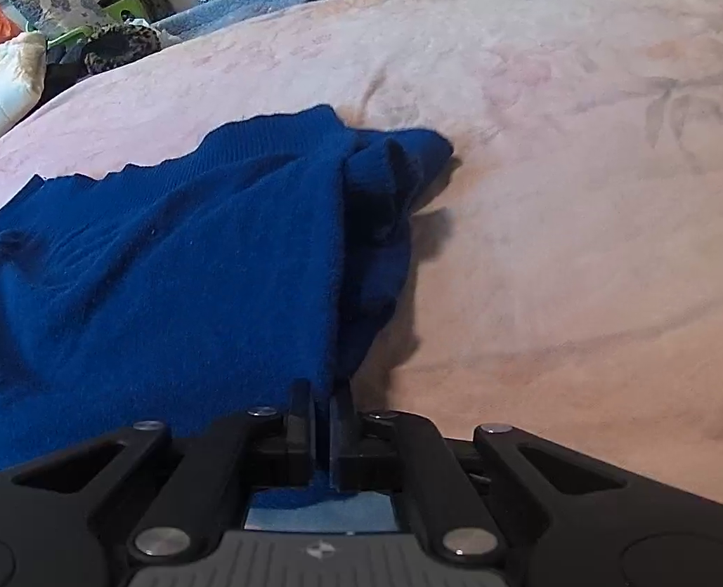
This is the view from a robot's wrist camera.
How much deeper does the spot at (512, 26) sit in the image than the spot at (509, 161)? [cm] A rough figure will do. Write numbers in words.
thirteen centimetres

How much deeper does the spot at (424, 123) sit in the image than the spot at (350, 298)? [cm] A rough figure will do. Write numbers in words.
thirteen centimetres

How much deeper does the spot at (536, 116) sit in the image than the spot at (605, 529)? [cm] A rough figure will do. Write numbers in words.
twenty-two centimetres

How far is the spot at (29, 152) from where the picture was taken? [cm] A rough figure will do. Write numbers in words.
fifty-six centimetres

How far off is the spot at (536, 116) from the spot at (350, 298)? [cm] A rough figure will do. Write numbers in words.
eighteen centimetres

